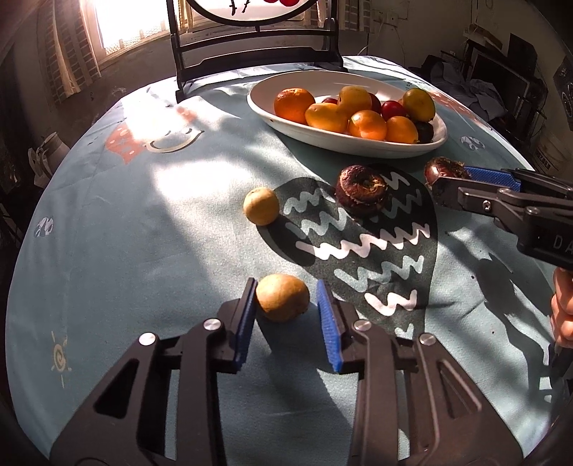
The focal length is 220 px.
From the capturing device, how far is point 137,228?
153mm

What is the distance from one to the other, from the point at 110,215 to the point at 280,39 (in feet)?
3.49

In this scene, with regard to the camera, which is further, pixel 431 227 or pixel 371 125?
pixel 371 125

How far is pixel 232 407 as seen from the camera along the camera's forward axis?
3.37 inches

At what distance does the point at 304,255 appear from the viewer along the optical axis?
144 mm

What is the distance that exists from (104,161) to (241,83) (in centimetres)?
27.0

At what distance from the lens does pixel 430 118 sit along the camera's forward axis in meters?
0.18

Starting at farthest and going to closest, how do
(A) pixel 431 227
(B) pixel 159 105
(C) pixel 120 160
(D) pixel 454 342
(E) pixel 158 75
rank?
(E) pixel 158 75
(B) pixel 159 105
(C) pixel 120 160
(A) pixel 431 227
(D) pixel 454 342

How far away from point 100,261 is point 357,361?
19.5 centimetres

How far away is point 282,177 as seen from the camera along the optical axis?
0.18 meters

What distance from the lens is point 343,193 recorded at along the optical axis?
157 mm

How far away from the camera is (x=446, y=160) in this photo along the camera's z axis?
0.390 feet

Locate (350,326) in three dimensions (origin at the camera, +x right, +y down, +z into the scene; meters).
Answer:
(0.025, 0.039, 0.078)

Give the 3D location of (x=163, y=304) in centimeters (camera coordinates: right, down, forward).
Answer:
(-8.0, 5.0, 12.0)

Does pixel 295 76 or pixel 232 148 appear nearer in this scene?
pixel 232 148

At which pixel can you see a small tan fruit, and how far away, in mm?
[282, 301], 103 mm

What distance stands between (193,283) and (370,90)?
38.0 centimetres

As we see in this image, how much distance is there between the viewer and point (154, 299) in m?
0.12

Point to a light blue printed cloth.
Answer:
(126, 233)
